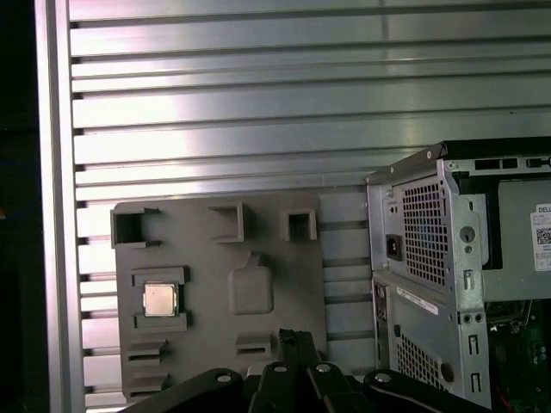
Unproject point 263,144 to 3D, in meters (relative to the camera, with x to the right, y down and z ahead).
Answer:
(-0.014, -0.072, 0.374)

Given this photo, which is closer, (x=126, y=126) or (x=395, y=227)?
(x=395, y=227)

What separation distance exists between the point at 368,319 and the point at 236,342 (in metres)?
0.14

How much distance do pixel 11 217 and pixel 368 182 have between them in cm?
133.6

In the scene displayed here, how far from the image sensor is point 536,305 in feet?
1.17

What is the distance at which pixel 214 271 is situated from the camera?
0.36 metres

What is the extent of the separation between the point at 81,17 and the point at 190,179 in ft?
0.72

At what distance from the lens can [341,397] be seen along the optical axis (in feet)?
0.29

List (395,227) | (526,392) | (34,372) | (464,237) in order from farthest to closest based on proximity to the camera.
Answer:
1. (34,372)
2. (526,392)
3. (395,227)
4. (464,237)

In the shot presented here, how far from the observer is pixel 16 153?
47.32 inches

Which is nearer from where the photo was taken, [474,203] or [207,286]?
[474,203]

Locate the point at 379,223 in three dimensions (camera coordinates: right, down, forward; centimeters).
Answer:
(11.0, 1.3, 36.1)

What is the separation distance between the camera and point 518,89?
38.2 cm

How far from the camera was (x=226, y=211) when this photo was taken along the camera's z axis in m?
0.36

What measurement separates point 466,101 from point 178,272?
14.46 inches

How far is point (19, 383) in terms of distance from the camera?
1170mm

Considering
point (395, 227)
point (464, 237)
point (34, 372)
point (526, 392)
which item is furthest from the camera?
point (34, 372)

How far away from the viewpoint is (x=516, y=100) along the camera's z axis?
15.02 inches

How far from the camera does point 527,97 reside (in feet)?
1.25

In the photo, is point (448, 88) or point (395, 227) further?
point (448, 88)

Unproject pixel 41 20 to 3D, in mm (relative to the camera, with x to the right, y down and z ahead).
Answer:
(-261, -213, 376)

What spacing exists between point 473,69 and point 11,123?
143.5 cm

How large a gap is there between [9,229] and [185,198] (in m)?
1.19
